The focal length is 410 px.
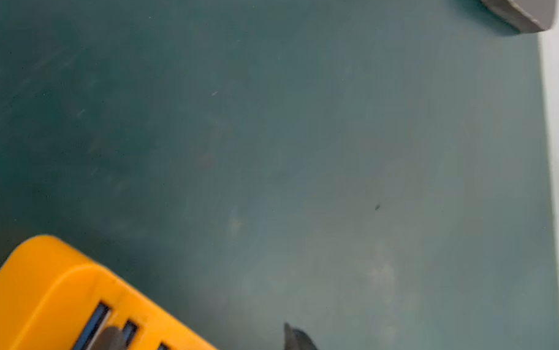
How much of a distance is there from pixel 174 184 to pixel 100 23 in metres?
0.056

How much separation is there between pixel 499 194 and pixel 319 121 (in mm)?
270

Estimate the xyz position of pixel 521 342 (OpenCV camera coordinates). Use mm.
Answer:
(223, 144, 467)

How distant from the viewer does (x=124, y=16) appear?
0.399ft

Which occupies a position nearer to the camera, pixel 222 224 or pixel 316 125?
pixel 222 224

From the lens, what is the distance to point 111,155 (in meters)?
0.122

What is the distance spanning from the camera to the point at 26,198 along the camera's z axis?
0.104 metres

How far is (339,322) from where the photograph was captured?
22.5 cm

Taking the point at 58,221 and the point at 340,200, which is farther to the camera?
the point at 340,200

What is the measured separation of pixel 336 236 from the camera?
21.9cm

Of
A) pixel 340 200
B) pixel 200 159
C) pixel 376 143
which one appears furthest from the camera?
pixel 376 143

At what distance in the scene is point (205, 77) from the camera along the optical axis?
14.9cm

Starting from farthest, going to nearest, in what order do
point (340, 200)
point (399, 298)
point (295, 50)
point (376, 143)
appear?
1. point (399, 298)
2. point (376, 143)
3. point (340, 200)
4. point (295, 50)

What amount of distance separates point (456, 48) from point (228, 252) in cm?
25.2

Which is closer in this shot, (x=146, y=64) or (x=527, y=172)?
(x=146, y=64)

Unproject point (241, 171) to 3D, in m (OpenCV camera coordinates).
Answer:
(-0.016, -0.002, 0.166)

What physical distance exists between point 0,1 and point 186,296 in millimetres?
107

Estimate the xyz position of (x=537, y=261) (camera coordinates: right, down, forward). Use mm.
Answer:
(259, 79, 500)

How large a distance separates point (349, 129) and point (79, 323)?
167 mm

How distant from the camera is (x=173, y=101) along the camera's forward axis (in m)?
0.139

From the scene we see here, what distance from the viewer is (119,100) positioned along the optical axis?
0.404ft

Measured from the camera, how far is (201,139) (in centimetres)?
15.0
